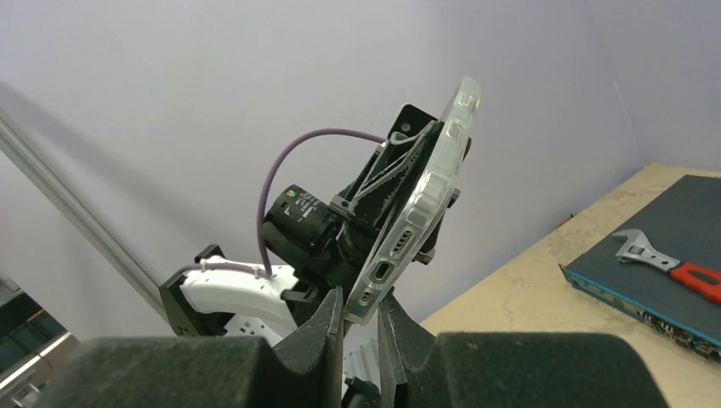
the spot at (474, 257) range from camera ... 834 millimeters
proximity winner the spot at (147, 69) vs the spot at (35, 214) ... the spot at (147, 69)
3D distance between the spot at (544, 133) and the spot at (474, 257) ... 308 millimeters
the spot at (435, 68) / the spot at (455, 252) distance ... 393 millimeters
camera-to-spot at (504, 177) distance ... 800 millimeters
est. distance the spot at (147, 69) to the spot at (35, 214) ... 488 millimeters
